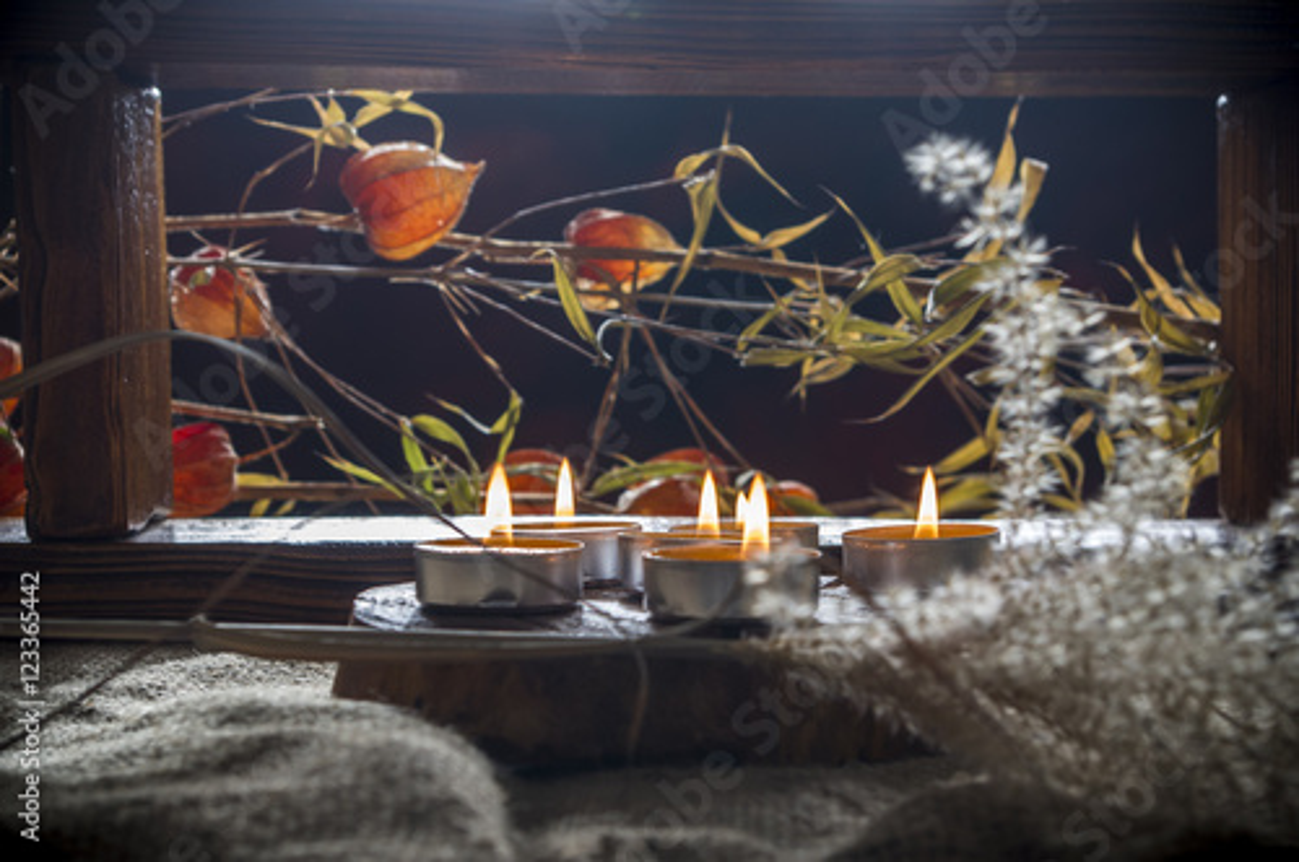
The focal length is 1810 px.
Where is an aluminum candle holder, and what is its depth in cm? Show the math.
Location: (726, 582)
Opposite edges: (645, 585), (819, 577)
Size in pixels = sqrt((819 - 645)^2 + (585 - 577)^2) = 174 px
Physical size ≈ 3.8 cm
Distance = focal length * physical size / size in pixels = 1810 * 3.8 / 174 = 39.5 cm
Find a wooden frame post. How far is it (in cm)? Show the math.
Location: (89, 305)
Opposite edges: (84, 92), (100, 533)
Size in pixels = sqrt((100 - 84)^2 + (533 - 92)^2) = 441 px
Physical size ≈ 12.0 cm
Distance = focal length * physical size / size in pixels = 1810 * 12.0 / 441 = 49.3 cm
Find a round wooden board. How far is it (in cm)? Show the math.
Location: (619, 694)
Opposite edges: (344, 663), (920, 746)
Size in pixels = sqrt((920 - 344)^2 + (746 - 663)^2) = 582 px
Physical size ≈ 12.5 cm
Distance = focal length * physical size / size in pixels = 1810 * 12.5 / 582 = 38.9 cm
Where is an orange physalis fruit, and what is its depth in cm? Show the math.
Location: (406, 196)
Opposite edges: (344, 196), (468, 193)
Size in pixels = sqrt((468 - 344)^2 + (196 - 193)^2) = 124 px
Physical size ≈ 3.7 cm
Distance = focal length * physical size / size in pixels = 1810 * 3.7 / 124 = 54.0 cm
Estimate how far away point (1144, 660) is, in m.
0.338
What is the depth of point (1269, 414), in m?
0.516
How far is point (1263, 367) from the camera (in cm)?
51.5
